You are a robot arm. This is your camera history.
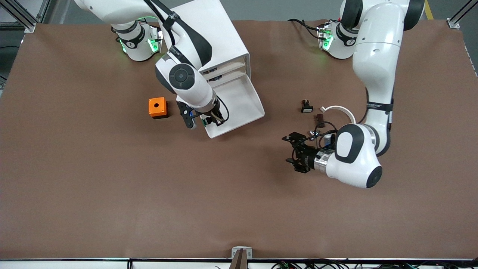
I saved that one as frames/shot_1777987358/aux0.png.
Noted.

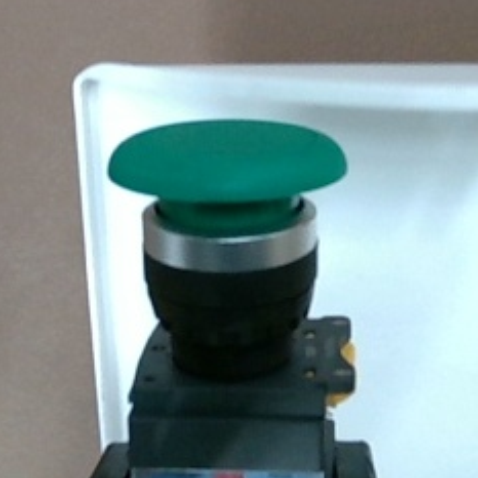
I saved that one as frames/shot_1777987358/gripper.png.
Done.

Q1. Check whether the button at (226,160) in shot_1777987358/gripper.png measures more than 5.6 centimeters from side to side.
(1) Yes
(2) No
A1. (2)

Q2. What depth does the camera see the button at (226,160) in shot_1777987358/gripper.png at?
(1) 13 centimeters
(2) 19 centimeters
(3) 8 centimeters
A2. (1)

